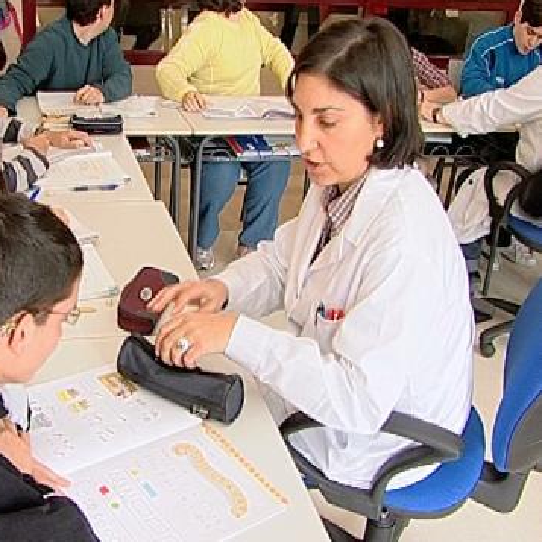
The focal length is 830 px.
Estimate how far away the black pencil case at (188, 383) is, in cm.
133.2
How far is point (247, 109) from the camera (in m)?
3.209
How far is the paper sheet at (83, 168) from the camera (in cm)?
247.3
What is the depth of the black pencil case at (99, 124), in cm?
287.9
